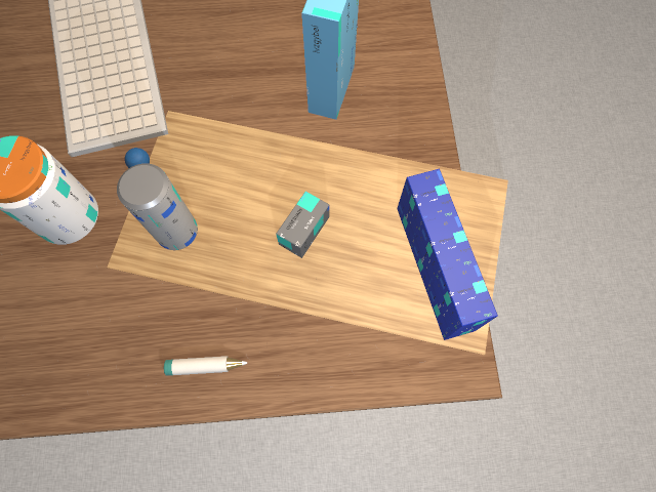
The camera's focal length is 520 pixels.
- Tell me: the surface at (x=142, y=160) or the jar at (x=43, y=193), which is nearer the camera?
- the jar at (x=43, y=193)
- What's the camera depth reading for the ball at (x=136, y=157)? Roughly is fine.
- approximately 661 millimetres
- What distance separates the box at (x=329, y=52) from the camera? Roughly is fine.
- approximately 590 millimetres
